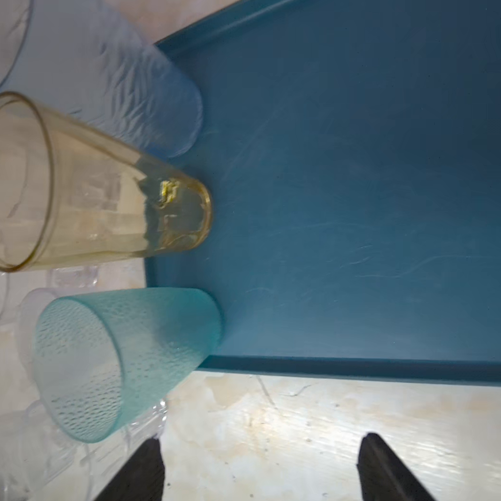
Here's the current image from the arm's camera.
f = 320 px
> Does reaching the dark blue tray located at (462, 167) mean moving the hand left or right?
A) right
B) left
A)
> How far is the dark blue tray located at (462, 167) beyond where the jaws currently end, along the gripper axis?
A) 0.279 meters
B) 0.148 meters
B)
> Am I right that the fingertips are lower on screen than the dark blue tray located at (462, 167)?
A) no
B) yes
B)
